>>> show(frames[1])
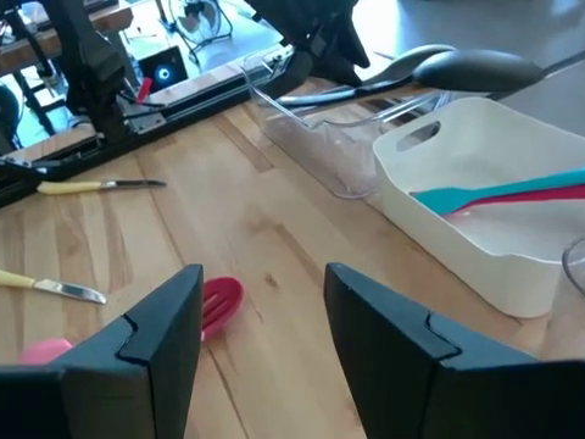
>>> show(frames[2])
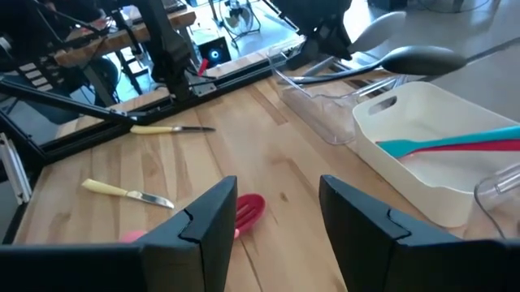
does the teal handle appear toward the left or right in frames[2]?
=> Right.
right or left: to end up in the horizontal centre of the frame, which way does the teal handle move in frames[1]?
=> Left.
